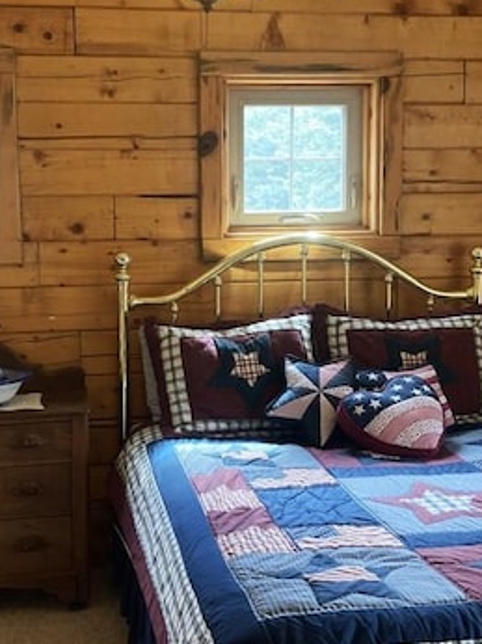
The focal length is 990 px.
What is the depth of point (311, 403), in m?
3.248
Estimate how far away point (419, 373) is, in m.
3.307
